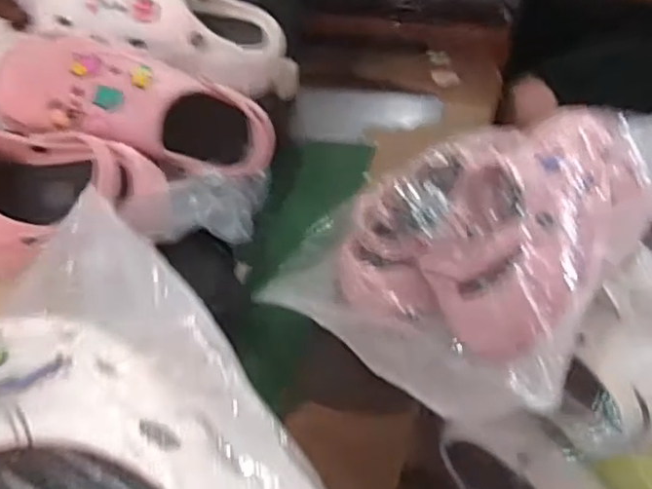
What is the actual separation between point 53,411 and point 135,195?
360mm

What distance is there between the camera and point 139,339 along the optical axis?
1.112ft

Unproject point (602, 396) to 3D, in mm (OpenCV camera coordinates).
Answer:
(226, 125, 521)

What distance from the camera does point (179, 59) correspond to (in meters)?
0.698

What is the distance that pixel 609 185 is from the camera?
1.743 ft

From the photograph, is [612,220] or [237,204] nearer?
[612,220]

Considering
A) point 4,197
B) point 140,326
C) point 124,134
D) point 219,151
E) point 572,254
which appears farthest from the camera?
point 219,151

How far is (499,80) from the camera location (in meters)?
0.998

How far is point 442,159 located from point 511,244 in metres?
0.152

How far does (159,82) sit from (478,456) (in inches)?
17.59

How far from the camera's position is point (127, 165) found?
58.1 centimetres

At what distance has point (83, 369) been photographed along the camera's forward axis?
27.1cm

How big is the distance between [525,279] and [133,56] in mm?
408

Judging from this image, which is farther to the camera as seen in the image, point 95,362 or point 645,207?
point 645,207

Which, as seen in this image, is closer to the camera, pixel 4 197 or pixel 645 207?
pixel 645 207

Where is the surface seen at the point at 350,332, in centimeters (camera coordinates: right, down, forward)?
(2.1, 7.6, 55.7)

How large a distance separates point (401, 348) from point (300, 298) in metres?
0.109

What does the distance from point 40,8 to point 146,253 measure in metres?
0.503

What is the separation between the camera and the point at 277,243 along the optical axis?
2.400 feet

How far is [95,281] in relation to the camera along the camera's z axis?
360 mm

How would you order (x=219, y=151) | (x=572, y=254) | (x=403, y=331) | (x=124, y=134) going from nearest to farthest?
(x=572, y=254) → (x=403, y=331) → (x=124, y=134) → (x=219, y=151)

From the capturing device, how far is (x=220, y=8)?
29.13 inches

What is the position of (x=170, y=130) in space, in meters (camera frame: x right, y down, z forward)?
(-0.188, -0.138, 0.793)
